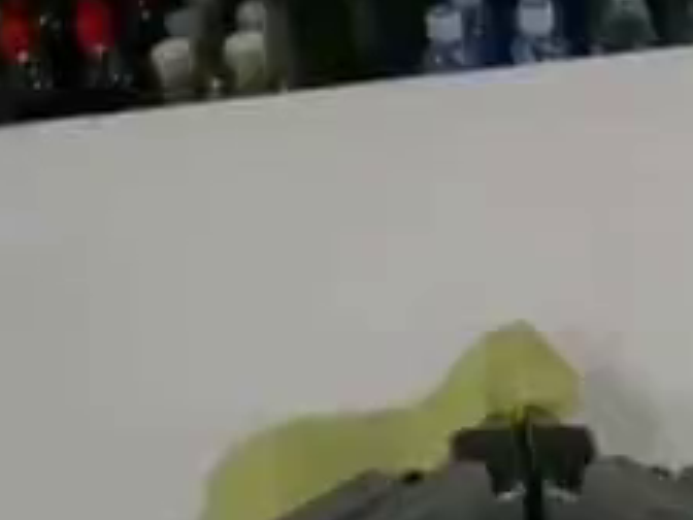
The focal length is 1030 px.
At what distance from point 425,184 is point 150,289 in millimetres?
92

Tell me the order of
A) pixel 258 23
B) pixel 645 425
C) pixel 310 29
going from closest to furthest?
pixel 645 425, pixel 310 29, pixel 258 23

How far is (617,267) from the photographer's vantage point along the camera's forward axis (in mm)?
285

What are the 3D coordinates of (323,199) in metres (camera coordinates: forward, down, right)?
(0.339, -0.020, -0.006)

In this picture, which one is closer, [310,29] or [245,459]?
[245,459]

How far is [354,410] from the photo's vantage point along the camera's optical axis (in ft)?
0.86

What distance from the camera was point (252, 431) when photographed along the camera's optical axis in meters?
0.27

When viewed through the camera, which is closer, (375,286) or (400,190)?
(375,286)

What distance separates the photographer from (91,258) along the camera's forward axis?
1.110 ft

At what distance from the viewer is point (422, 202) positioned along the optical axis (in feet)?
1.07

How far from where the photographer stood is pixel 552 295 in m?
0.28

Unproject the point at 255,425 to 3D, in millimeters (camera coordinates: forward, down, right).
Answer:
(267, 42, -22)

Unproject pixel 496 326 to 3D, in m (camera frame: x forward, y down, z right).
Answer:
(0.276, 0.018, 0.041)

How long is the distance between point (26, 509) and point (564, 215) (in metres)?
0.17

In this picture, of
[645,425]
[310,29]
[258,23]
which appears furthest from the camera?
[258,23]

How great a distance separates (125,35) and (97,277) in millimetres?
730

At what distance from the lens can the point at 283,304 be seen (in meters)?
0.30

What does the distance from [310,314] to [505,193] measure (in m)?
0.07

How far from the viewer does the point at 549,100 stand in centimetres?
35.9

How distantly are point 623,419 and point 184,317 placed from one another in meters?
0.13

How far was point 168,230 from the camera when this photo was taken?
0.34 meters

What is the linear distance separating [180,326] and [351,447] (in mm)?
81

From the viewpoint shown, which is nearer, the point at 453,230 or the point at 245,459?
the point at 245,459
